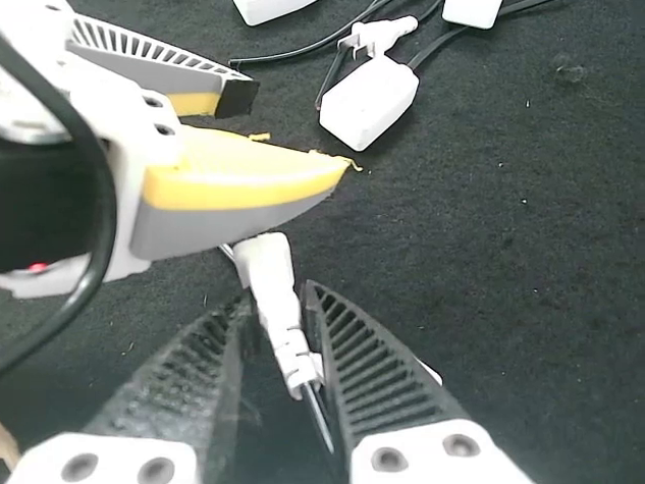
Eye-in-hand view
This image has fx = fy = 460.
Measured from the camera, the white plug at 270,265 is 126 mm away.
Measured from the camera, the spot at 238,286 is 205 mm away.
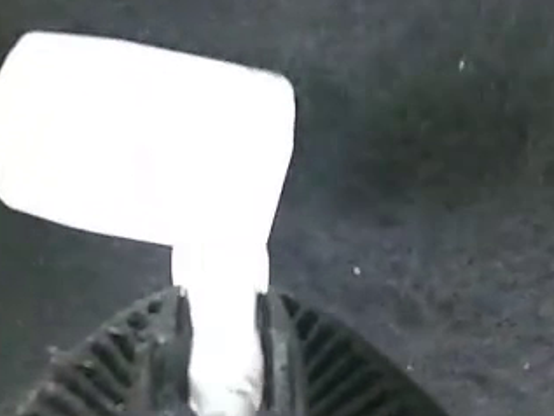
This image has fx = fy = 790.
Measured from the camera, the spot at 53,161 is 133 mm away.
Measured from the camera, the spot at 491,383 is 185 mm away.
